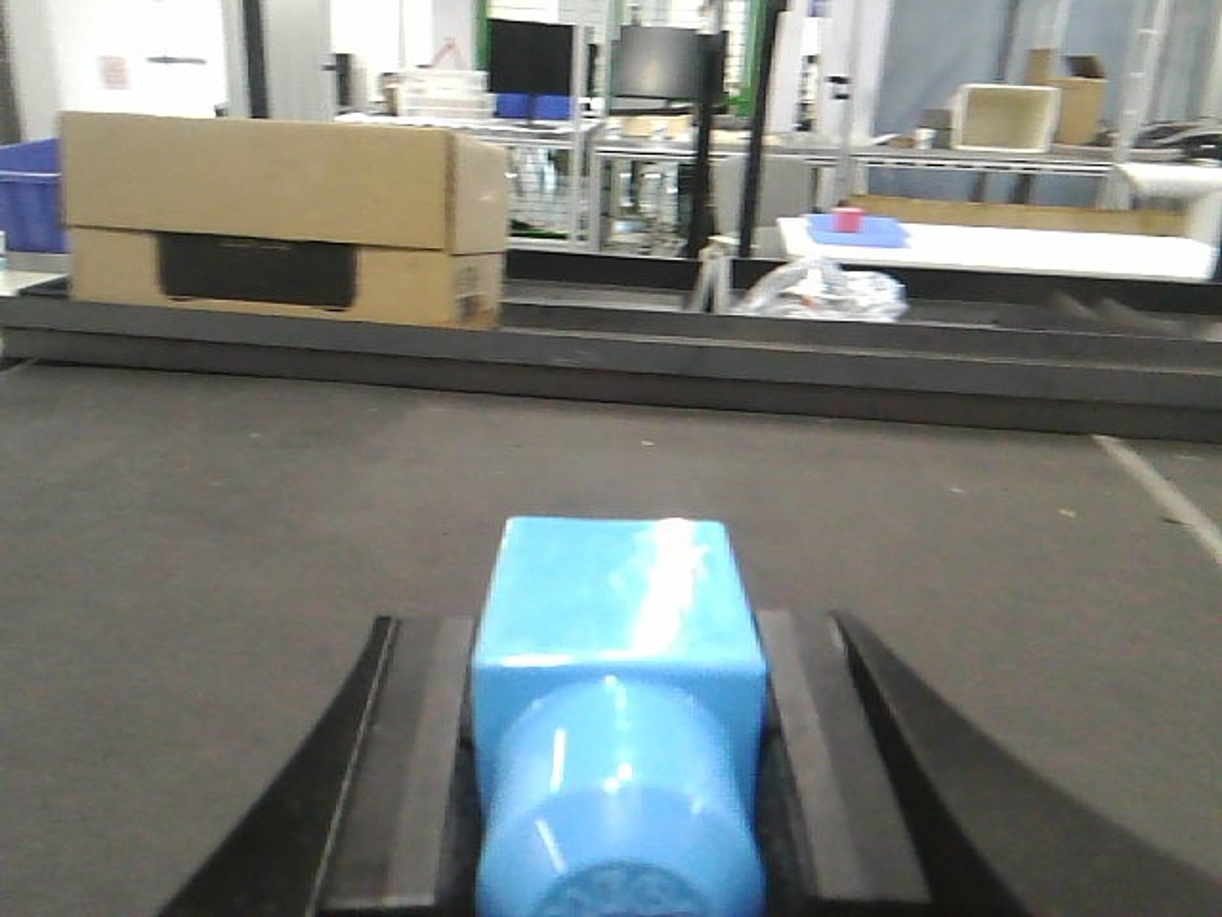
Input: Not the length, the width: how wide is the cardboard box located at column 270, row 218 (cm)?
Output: Around 21.7cm.
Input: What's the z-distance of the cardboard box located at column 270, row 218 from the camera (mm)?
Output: Around 1067mm.
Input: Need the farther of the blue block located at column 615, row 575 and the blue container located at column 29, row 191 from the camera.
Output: The blue container.
